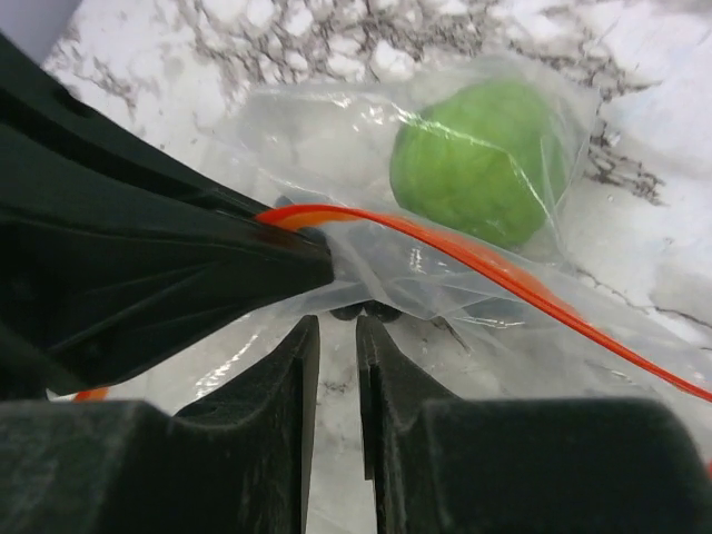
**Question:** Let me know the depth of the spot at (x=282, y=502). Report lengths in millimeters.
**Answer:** 70 mm.

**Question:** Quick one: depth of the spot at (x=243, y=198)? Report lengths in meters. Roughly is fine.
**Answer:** 0.13 m.

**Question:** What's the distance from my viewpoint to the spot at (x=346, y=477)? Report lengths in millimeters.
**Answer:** 231 mm.

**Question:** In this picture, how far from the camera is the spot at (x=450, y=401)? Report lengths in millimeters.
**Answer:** 35 mm.

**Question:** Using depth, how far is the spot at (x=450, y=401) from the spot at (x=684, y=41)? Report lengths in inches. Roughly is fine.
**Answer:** 10 in.

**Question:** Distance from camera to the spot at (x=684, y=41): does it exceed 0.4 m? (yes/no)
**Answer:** No.

